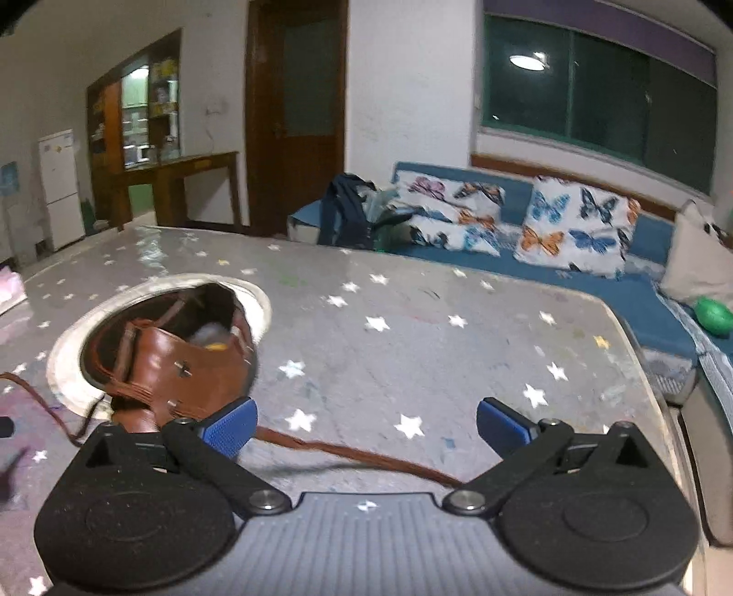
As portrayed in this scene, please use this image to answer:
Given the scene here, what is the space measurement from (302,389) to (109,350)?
0.861ft

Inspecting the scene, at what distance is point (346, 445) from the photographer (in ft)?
0.799

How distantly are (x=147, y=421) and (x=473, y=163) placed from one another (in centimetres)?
209.5

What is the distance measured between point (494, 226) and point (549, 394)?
150.0 centimetres

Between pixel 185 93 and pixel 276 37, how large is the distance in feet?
3.120

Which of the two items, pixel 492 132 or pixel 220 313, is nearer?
pixel 220 313

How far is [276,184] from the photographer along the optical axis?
2534mm

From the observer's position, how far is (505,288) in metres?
0.490

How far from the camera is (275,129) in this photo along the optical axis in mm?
2302

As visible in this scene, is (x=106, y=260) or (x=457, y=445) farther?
(x=106, y=260)

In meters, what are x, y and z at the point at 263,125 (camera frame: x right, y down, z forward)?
(-0.780, -1.453, 2.199)

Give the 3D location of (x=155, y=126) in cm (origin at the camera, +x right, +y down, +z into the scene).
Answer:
(-213.1, -193.3, 254.8)

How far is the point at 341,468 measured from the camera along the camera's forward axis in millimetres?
225

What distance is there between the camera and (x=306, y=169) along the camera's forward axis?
240.3 cm

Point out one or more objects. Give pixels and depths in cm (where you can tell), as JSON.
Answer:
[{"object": "blue sofa", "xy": [651, 303], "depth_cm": 116.7}, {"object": "lace", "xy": [358, 454]}, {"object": "dark bag", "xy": [348, 211], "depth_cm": 128.3}, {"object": "shoe", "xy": [183, 367], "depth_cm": 20.3}]

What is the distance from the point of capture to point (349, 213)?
128.4 cm

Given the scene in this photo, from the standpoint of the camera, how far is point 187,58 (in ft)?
6.480

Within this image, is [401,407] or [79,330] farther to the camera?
[79,330]
